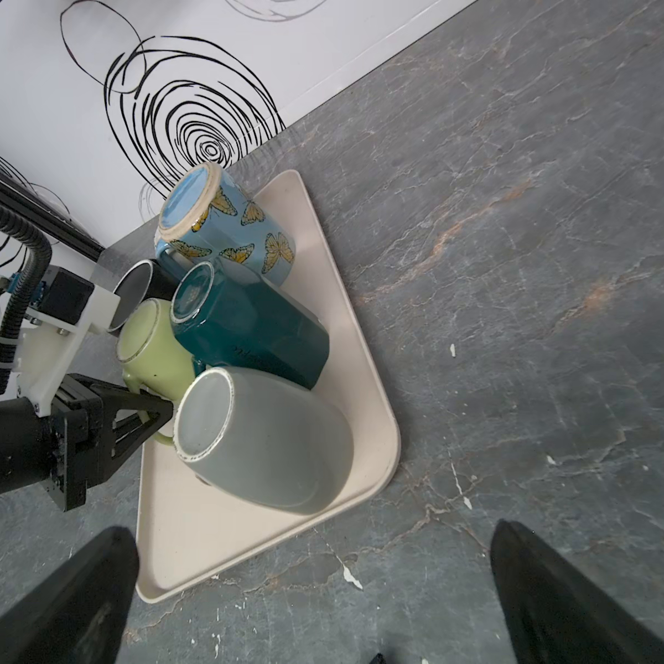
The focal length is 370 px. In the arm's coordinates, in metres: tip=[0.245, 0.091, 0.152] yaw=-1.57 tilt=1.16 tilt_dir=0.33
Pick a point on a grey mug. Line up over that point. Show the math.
Grey mug: at (270, 443)
Going straight down, the gripper lands at: (475, 566)
Offset right in the picture ~ -0.077 m
Offset up in the picture ~ 0.056 m
Picture right, in the arm's axes = (cos(yaw), sin(yaw)) = (cos(-1.57), sin(-1.57)) = (0.001, -1.000)
Picture up, in the arm's axes = (-sin(yaw), cos(yaw)) = (1.000, 0.001)
Move = offset right * picture right + offset up * picture up = -0.077 * (0.001, -1.000) + 0.056 * (1.000, 0.001) = (0.056, 0.077) m
Target = tip + move = (0.245, 0.091) + (0.056, 0.077) = (0.301, 0.168) m
Distance to move = sqrt(0.056**2 + 0.077**2) = 0.095 m
Lined up before moving (within 0.02 m)? 0.095 >= 0.02, so no
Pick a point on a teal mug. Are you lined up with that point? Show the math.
Teal mug: at (253, 333)
Going straight down, the gripper lands at: (475, 566)
Offset right in the picture ~ -0.093 m
Offset up in the picture ~ 0.128 m
Picture right, in the arm's axes = (cos(yaw), sin(yaw)) = (cos(-1.57), sin(-1.57)) = (0.001, -1.000)
Picture up, in the arm's axes = (-sin(yaw), cos(yaw)) = (1.000, 0.001)
Move = offset right * picture right + offset up * picture up = -0.093 * (0.001, -1.000) + 0.128 * (1.000, 0.001) = (0.128, 0.093) m
Target = tip + move = (0.245, 0.091) + (0.128, 0.093) = (0.373, 0.184) m
Distance to move = sqrt(0.128**2 + 0.093**2) = 0.158 m
Lined up (within 0.02 m)? 0.158 >= 0.02, so no
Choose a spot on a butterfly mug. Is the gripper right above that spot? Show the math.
Butterfly mug: at (221, 224)
Going straight down, the gripper lands at: (475, 566)
Offset right in the picture ~ -0.135 m
Offset up in the picture ~ 0.247 m
Picture right, in the arm's axes = (cos(yaw), sin(yaw)) = (cos(-1.57), sin(-1.57)) = (0.001, -1.000)
Picture up, in the arm's axes = (-sin(yaw), cos(yaw)) = (1.000, 0.001)
Move = offset right * picture right + offset up * picture up = -0.135 * (0.001, -1.000) + 0.247 * (1.000, 0.001) = (0.247, 0.135) m
Target = tip + move = (0.245, 0.091) + (0.247, 0.135) = (0.492, 0.226) m
Distance to move = sqrt(0.247**2 + 0.135**2) = 0.281 m
Lined up (within 0.02 m)? 0.281 >= 0.02, so no
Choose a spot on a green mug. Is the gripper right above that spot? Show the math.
Green mug: at (151, 350)
Going straight down, the gripper lands at: (475, 566)
Offset right in the picture ~ -0.183 m
Offset up in the picture ~ 0.138 m
Picture right, in the arm's axes = (cos(yaw), sin(yaw)) = (cos(-1.57), sin(-1.57)) = (0.001, -1.000)
Picture up, in the arm's axes = (-sin(yaw), cos(yaw)) = (1.000, 0.001)
Move = offset right * picture right + offset up * picture up = -0.183 * (0.001, -1.000) + 0.138 * (1.000, 0.001) = (0.138, 0.183) m
Target = tip + move = (0.245, 0.091) + (0.138, 0.183) = (0.383, 0.274) m
Distance to move = sqrt(0.138**2 + 0.183**2) = 0.229 m
Lined up (within 0.02 m)? 0.229 >= 0.02, so no
